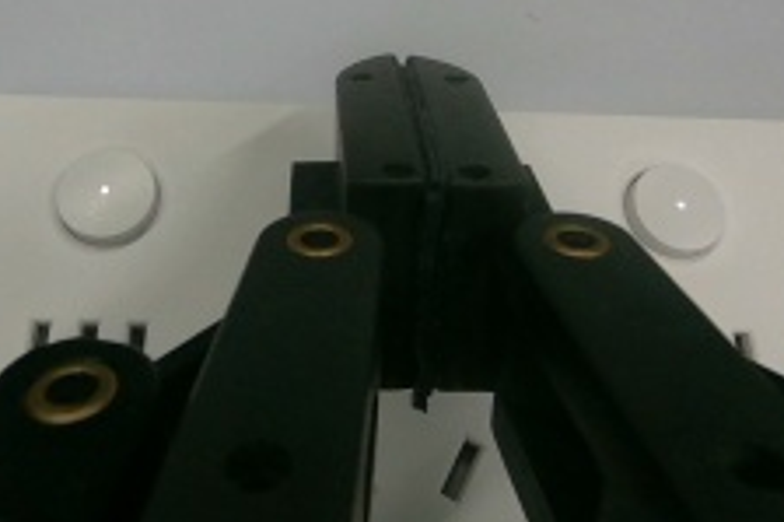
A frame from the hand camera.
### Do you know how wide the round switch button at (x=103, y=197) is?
0.015 m.

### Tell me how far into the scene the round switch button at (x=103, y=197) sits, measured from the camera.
0.108 m.

